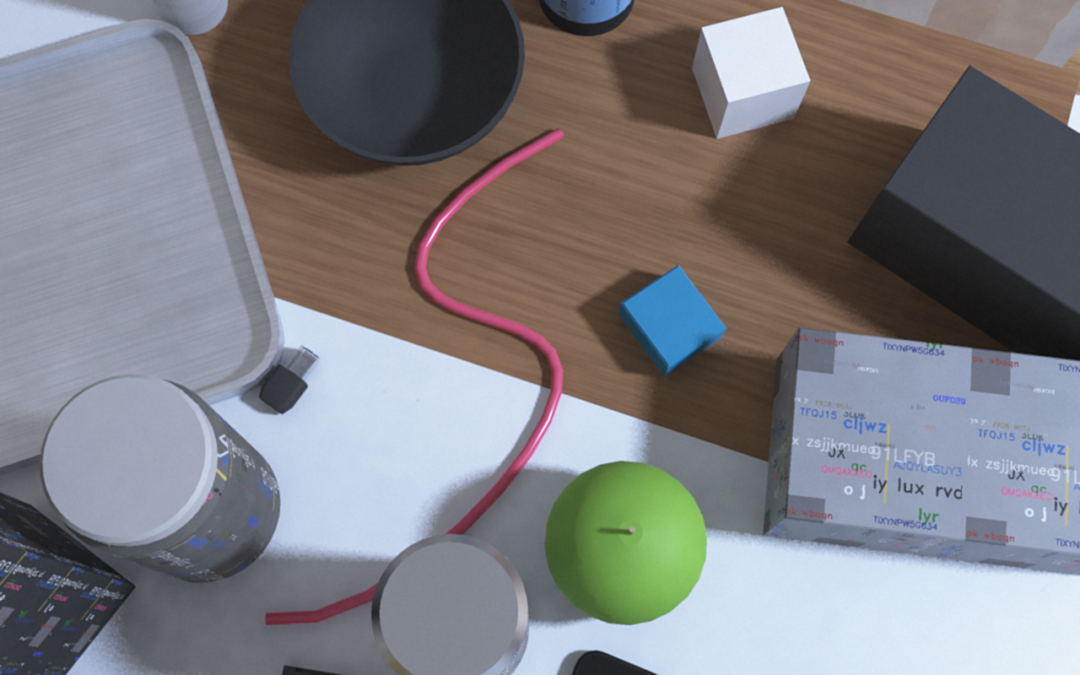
Is the jar at x=159, y=479 more remote from the camera than pixel x=224, y=325? True or false?
Answer: false
Which one is less deep in the scene, the bowl at x=406, y=73 or pixel x=835, y=455?
Answer: It looks like pixel x=835, y=455 is nearer.
In this picture, how far from the camera is pixel x=47, y=271?
Answer: That's 713 millimetres.
Is the camera more than 1100 millimetres away from the block at x=749, y=72? True or false?
Answer: false
How far off is pixel x=526, y=672 from whoever took this picture?
Answer: Maybe 659 millimetres.
What is the depth value of pixel x=897, y=60?
Answer: Roughly 753 millimetres from the viewpoint.
Estimate, in the real 3D scene, the distance from the block at x=749, y=72 to the jar at x=159, y=479.
Answer: That's roughly 372 millimetres.
What's farther from the viewpoint: pixel x=30, y=158 or pixel x=213, y=473?
Answer: I'd go with pixel x=30, y=158.
